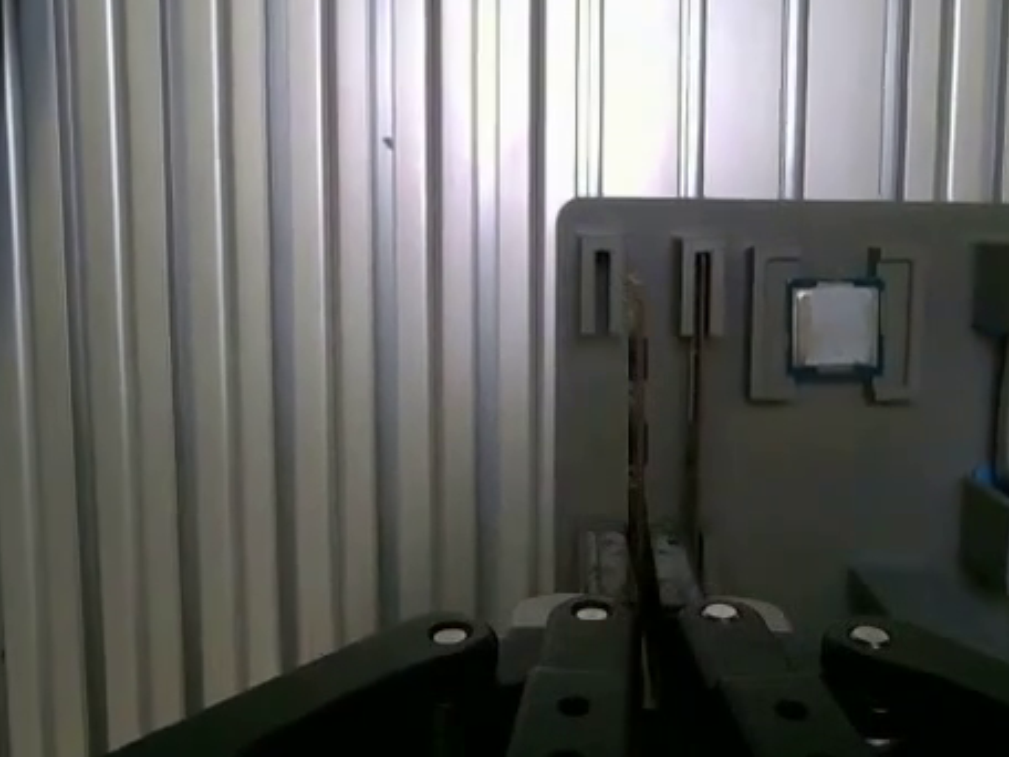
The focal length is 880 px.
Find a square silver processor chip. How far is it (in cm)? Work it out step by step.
Location: (833, 313)
Edge pixels: (791, 327), (879, 327)
Apparent size = 879 - 791 = 88 px
True size ~ 3.3 cm
Depth = focal length * true size / apparent size = 880 * 3.3 / 88 = 33.0 cm
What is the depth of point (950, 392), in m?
0.336
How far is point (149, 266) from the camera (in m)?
0.336
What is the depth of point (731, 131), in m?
0.334
